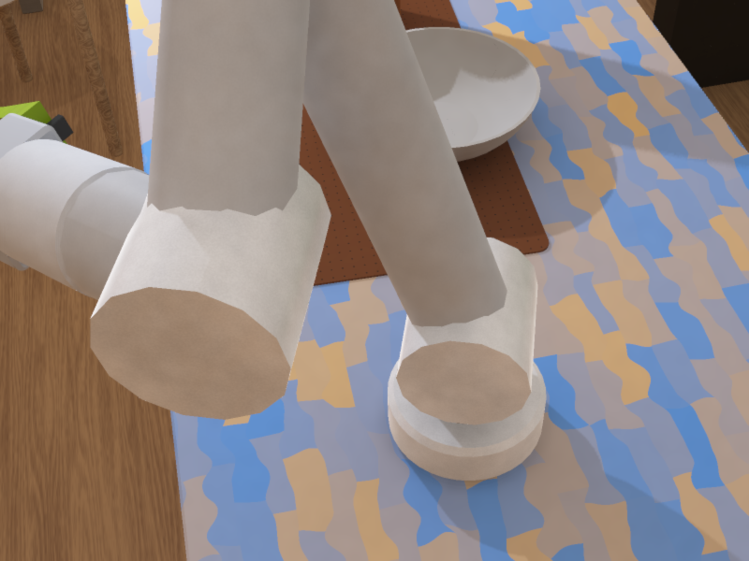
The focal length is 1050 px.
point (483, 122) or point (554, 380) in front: Point (554, 380).
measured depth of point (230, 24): 0.403 m.
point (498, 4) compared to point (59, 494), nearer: Point (498, 4).
